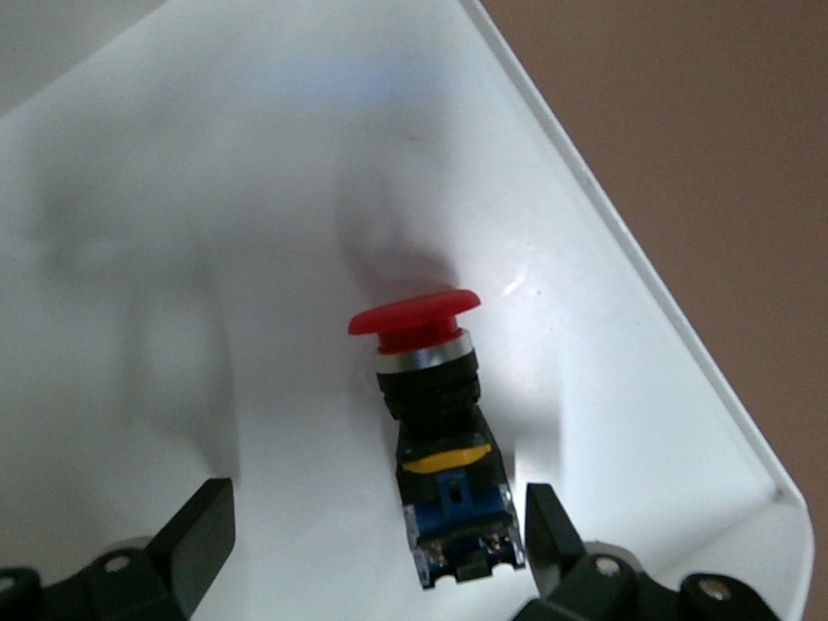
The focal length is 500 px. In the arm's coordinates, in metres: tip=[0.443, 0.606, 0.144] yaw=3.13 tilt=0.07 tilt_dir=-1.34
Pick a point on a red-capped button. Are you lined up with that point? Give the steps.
Red-capped button: at (421, 322)
Where the gripper would land: (385, 487)
Offset right in the picture ≈ 0.013 m
Offset up in the picture ≈ 0.058 m
Picture right, in the arm's axes = (cos(yaw), sin(yaw)) = (cos(3.13), sin(3.13)) = (-1.000, 0.012)
Picture up, in the arm's axes = (-sin(yaw), cos(yaw)) = (-0.012, -1.000)
Move = offset right × picture right + offset up × picture up = 0.013 × (-1.000, 0.012) + 0.058 × (-0.012, -1.000) = (-0.014, -0.058) m
Goal = tip + move = (0.443, 0.606) + (-0.014, -0.058) = (0.429, 0.548) m
Distance to move = √((-0.014)² + (-0.058)²) = 0.060 m
Lined up (within 0.02 m)? 0.060 ≥ 0.02, so no
